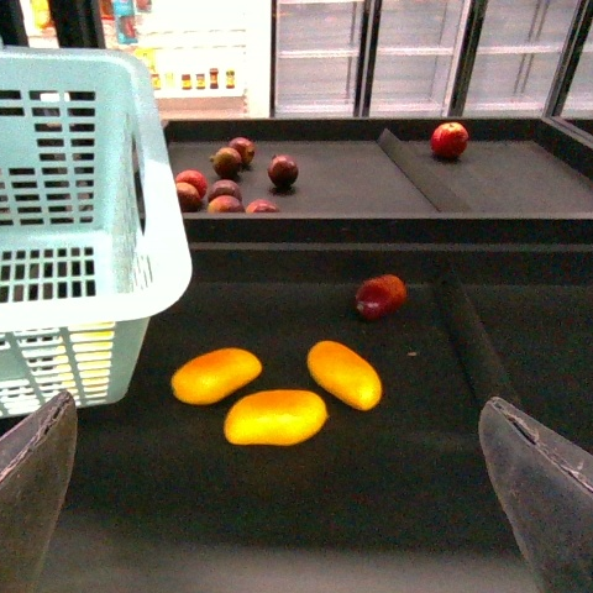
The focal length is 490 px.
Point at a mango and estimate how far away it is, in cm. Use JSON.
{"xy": [274, 418], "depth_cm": 53.9}
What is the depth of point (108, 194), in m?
0.506
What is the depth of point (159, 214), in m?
0.309
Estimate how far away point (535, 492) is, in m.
0.082
